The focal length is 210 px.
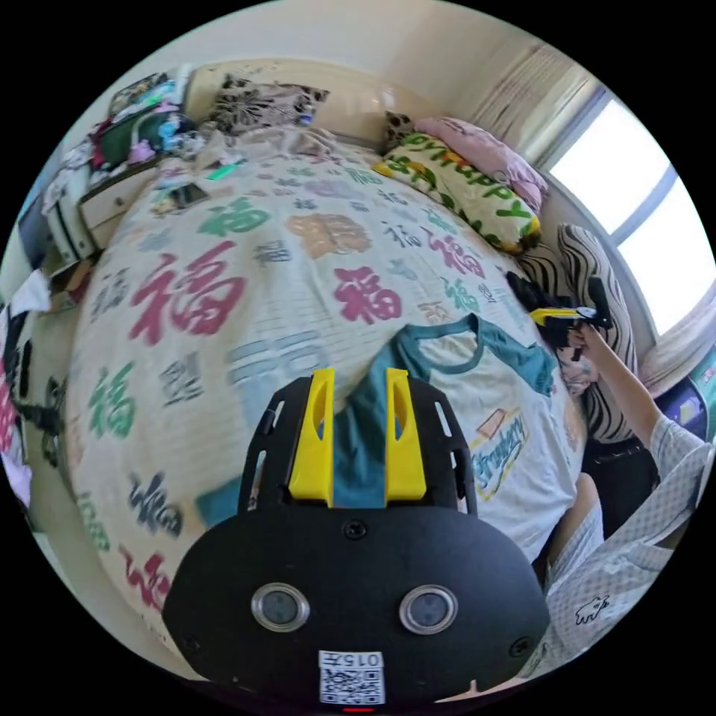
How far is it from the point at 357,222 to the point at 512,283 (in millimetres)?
601

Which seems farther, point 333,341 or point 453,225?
point 453,225

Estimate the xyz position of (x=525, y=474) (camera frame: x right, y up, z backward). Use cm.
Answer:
(34.3, -22.7, -32.0)

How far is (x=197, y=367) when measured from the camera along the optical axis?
216 millimetres

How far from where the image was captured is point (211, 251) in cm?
29.2

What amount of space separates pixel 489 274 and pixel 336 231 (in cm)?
51.1

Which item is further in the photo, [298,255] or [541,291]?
[541,291]

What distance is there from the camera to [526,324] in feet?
1.808

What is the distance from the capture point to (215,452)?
0.187 m

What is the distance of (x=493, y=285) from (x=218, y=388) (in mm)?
733

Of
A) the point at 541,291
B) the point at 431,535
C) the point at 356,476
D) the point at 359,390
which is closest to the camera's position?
the point at 431,535

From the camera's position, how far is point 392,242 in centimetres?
45.4

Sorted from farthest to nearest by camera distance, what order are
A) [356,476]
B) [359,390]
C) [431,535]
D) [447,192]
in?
[447,192] → [359,390] → [356,476] → [431,535]

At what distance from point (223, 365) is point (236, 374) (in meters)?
0.022

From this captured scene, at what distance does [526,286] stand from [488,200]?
18.71 inches

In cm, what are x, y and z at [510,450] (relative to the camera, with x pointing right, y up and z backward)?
(29.0, -16.4, -32.6)

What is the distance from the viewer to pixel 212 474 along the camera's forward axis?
0.176 meters

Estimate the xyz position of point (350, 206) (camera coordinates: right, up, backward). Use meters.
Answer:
(-0.031, 0.436, -0.478)

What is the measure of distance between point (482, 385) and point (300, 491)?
387 mm

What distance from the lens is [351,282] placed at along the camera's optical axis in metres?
0.354

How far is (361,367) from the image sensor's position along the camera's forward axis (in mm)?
293

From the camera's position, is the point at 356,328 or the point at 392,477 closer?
the point at 392,477

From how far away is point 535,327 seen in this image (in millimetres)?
575
